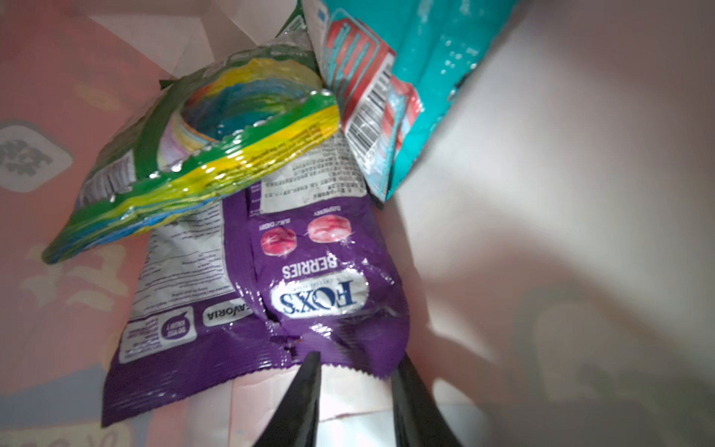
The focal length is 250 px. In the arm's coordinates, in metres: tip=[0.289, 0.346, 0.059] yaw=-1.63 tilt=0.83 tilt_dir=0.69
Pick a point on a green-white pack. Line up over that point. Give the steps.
Green-white pack: pixel (216, 148)
Going straight down, the gripper lands at: (353, 363)
Offset right in the image ≈ -0.036 m
Offset up in the image ≈ 0.075 m
Image right, in the arm's axes = (cos(yaw), sin(yaw)) = (cos(-1.63), sin(-1.63)) = (-0.059, -0.998)
Image up, in the arm's axes = (-sin(yaw), cos(yaw)) = (0.998, -0.059)
Move = offset right × image right + offset up × image up = -0.036 × (-0.059, -0.998) + 0.075 × (0.998, -0.059) = (0.077, 0.032) m
Target = tip + move = (0.289, 0.346) + (0.077, 0.032) = (0.366, 0.378) m
Distance to move = √(0.077² + 0.032²) = 0.083 m
Already lined up (within 0.02 m)? 0.083 ≥ 0.02, so no
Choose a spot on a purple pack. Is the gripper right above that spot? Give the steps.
Purple pack: pixel (310, 278)
Going straight down, the gripper lands at: (353, 363)
Offset right in the image ≈ -0.015 m
Offset up in the image ≈ 0.029 m
Image right, in the arm's axes = (cos(yaw), sin(yaw)) = (cos(-1.63), sin(-1.63)) = (-0.059, -0.998)
Image up, in the arm's axes = (-sin(yaw), cos(yaw)) = (0.998, -0.059)
Move = offset right × image right + offset up × image up = -0.015 × (-0.059, -0.998) + 0.029 × (0.998, -0.059) = (0.030, 0.013) m
Target = tip + move = (0.289, 0.346) + (0.030, 0.013) = (0.319, 0.359) m
Distance to move = √(0.030² + 0.013²) = 0.033 m
Lined up (within 0.02 m)? 0.033 ≥ 0.02, so no
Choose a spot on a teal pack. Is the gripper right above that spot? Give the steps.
Teal pack: pixel (418, 58)
Going straight down, the gripper lands at: (353, 363)
Offset right in the image ≈ 0.035 m
Offset up in the image ≈ 0.088 m
Image right, in the arm's axes = (cos(yaw), sin(yaw)) = (cos(-1.63), sin(-1.63)) = (-0.059, -0.998)
Image up, in the arm's axes = (-sin(yaw), cos(yaw)) = (0.998, -0.059)
Move = offset right × image right + offset up × image up = 0.035 × (-0.059, -0.998) + 0.088 × (0.998, -0.059) = (0.086, -0.040) m
Target = tip + move = (0.289, 0.346) + (0.086, -0.040) = (0.375, 0.306) m
Distance to move = √(0.086² + (-0.040)²) = 0.095 m
Lined up (within 0.02 m)? 0.095 ≥ 0.02, so no
